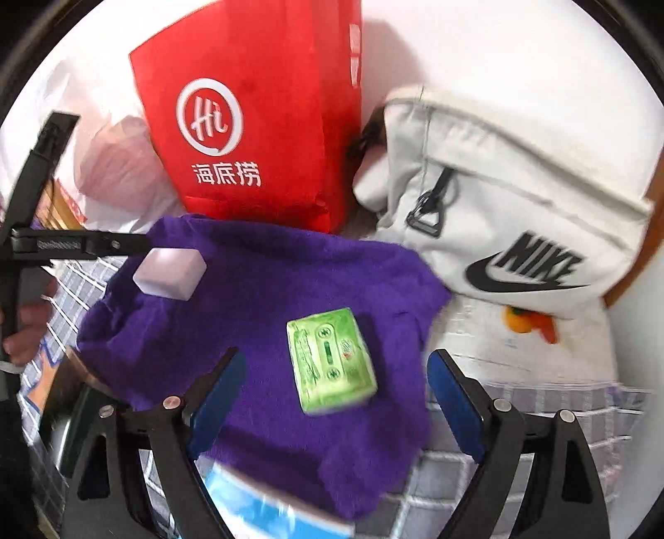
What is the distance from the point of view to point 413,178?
200 millimetres

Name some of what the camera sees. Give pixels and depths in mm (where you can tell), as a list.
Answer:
- blue packet [265, 510]
- orange toy [530, 324]: 215 mm
- purple cloth [257, 324]: 223 mm
- green printed packet [332, 360]: 179 mm
- pale lilac block [170, 272]: 221 mm
- red paper bag [257, 124]: 178 mm

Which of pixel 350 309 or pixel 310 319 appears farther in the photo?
pixel 350 309

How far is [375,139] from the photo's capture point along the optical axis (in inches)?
9.27

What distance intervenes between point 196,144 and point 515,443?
0.315 meters

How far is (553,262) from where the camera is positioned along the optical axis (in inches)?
6.50

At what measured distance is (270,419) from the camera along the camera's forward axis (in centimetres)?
17.1

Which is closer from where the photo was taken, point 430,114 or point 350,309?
point 430,114

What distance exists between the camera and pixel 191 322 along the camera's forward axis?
0.223m

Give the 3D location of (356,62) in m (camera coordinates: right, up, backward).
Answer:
(0.018, 0.214, -0.180)

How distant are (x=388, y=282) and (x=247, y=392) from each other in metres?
0.151

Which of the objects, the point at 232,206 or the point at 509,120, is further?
the point at 232,206

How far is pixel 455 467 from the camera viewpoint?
0.454 feet

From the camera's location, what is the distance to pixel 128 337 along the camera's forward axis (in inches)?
8.20

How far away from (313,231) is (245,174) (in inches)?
3.54

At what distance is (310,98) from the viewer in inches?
6.05

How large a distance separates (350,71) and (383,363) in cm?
25.6

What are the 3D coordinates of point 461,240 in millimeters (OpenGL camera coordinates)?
(103, 35, -194)
